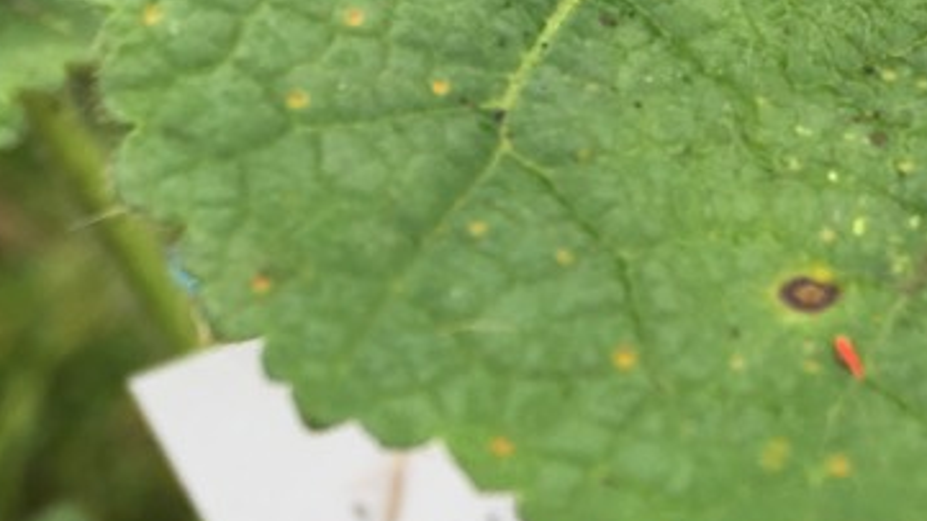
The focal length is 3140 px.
How far into the scene is the yellow-green stem at pixel <116, 224>, counting from the camera?
267 mm.
